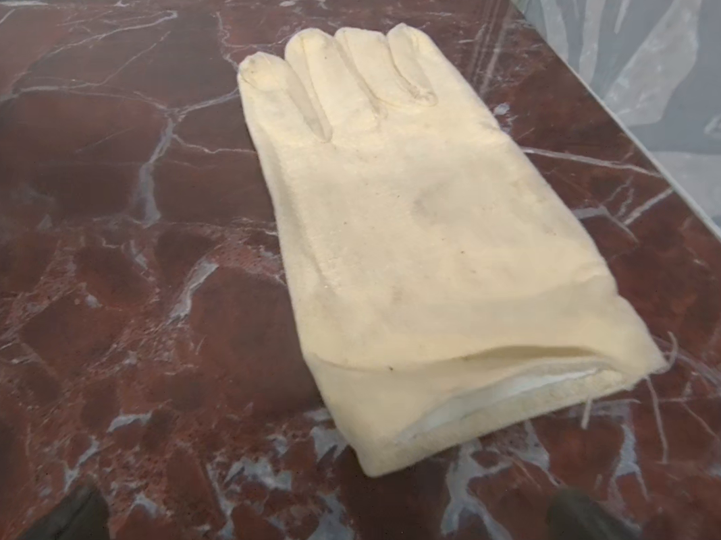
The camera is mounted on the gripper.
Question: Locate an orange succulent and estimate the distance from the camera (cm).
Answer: No orange succulent in view, so I can't say.

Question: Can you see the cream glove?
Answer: Yes.

